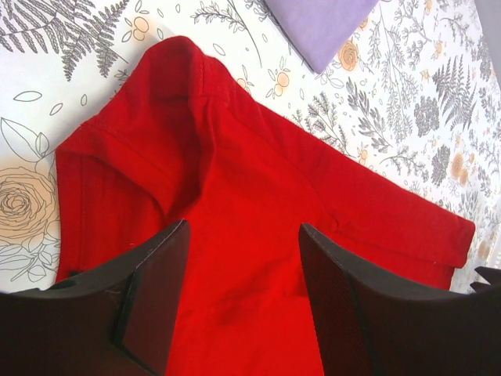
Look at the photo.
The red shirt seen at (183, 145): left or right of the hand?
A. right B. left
B.
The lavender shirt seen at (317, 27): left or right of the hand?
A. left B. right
B.
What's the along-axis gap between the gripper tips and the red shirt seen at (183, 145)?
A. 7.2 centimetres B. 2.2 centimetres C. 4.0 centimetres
A.
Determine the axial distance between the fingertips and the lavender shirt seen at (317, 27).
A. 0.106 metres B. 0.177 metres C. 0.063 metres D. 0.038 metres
B.
